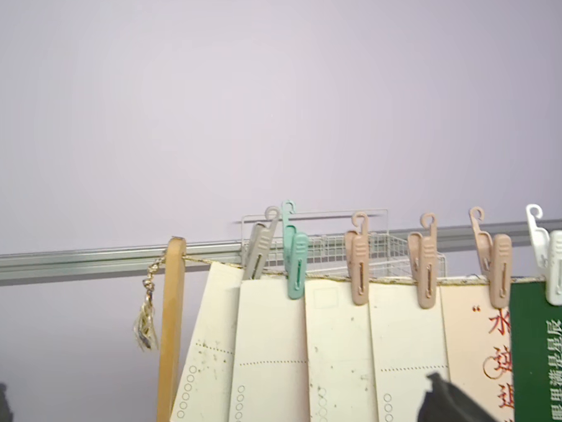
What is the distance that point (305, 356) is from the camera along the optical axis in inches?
15.13

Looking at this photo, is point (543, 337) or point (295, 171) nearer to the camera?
point (543, 337)

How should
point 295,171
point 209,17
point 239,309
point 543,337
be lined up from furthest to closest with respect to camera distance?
1. point 295,171
2. point 209,17
3. point 543,337
4. point 239,309

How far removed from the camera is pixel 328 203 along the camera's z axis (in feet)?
2.44

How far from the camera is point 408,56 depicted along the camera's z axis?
757mm

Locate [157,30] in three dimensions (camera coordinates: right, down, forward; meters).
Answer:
(-0.196, -0.267, 0.614)

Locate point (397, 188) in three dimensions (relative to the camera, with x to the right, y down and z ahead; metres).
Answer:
(0.200, -0.042, 0.782)

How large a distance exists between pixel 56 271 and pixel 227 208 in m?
0.28

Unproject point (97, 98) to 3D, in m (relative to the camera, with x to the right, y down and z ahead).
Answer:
(-0.284, -0.163, 0.599)

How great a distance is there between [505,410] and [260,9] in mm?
577

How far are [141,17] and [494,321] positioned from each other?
57.8 cm

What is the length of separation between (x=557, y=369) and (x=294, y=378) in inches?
8.46

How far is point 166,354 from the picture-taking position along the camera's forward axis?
0.37 meters

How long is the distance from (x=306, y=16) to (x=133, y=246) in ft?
1.49

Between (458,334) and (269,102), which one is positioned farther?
(269,102)

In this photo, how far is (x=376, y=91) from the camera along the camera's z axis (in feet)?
2.44

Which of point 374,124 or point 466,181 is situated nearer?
point 374,124

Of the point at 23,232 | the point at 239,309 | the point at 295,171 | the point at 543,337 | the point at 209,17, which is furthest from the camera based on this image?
the point at 295,171

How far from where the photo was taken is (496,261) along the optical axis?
37.4cm

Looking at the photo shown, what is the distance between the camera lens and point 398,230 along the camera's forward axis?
79.2cm

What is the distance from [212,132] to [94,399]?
1.428 ft

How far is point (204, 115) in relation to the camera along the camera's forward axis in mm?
654

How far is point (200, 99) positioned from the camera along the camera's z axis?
64.9cm
